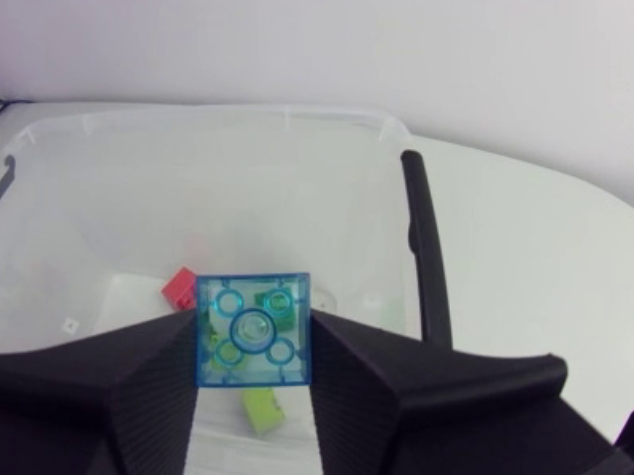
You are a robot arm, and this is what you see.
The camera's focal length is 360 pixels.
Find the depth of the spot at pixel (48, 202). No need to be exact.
Approx. 0.23 meters.
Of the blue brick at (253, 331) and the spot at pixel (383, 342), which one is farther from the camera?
The blue brick at (253, 331).
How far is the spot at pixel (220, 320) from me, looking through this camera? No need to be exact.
Approx. 0.09 meters.
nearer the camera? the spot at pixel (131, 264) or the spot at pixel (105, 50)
The spot at pixel (131, 264).
